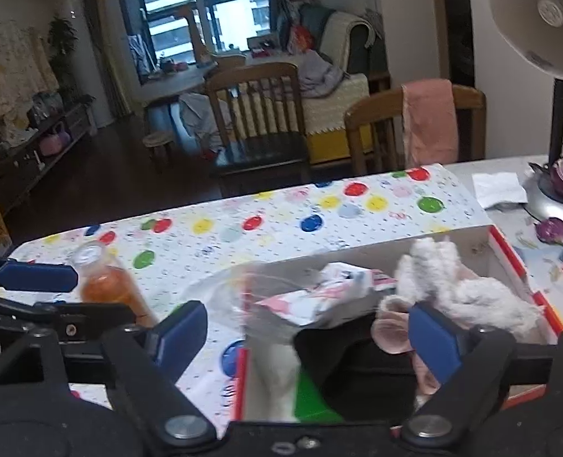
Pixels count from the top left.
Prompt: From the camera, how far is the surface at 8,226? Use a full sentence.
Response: The surface at 8,226 lies at roughly 9.2 feet from the camera.

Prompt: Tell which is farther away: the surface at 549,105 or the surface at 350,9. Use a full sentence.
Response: From the camera's viewpoint, the farther of the surface at 549,105 and the surface at 350,9 is the surface at 350,9.

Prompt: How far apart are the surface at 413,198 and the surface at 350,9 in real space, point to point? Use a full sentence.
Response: A straight line from the surface at 413,198 to the surface at 350,9 would be 7.9 feet long.

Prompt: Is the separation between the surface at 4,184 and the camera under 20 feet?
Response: yes

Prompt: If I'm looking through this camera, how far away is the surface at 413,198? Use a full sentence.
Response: The surface at 413,198 lies at roughly 2.2 feet from the camera.

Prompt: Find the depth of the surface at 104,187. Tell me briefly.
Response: The camera depth at the surface at 104,187 is 9.9 feet.

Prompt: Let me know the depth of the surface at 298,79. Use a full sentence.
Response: From the viewpoint of this photo, the surface at 298,79 is 6.1 feet away.

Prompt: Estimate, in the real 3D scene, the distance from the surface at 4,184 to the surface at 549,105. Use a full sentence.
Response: From the surface at 4,184 to the surface at 549,105 it is 11.2 feet.

